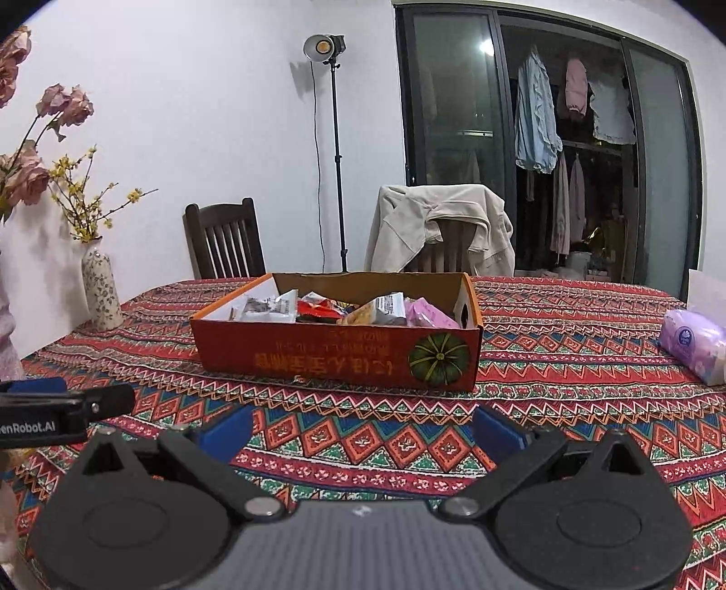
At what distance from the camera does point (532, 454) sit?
72 mm

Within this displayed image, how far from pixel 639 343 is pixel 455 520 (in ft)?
1.690

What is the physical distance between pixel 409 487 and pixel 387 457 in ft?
0.119

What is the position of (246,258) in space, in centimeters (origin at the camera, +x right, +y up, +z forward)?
(-46.9, 27.4, 126.6)

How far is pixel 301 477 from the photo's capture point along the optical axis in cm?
23.2

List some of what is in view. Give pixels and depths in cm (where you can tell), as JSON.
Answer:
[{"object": "patterned tablecloth", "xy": [567, 359], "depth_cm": 36.6}, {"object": "purple tissue pack", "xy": [694, 345]}]

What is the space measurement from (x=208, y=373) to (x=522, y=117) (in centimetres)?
278.5

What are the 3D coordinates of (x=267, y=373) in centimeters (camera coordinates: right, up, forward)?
(-10.8, -5.2, 36.8)

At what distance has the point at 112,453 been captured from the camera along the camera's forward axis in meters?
0.066

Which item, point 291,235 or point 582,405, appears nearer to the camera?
point 582,405

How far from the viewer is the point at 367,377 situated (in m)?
0.341

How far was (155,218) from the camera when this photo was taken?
0.811 m

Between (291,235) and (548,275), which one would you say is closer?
(291,235)

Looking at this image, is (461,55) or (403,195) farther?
(461,55)

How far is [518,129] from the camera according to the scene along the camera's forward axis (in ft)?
6.918

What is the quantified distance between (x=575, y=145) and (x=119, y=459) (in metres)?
3.534

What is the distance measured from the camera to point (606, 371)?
0.326 metres

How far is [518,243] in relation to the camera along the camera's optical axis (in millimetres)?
3060
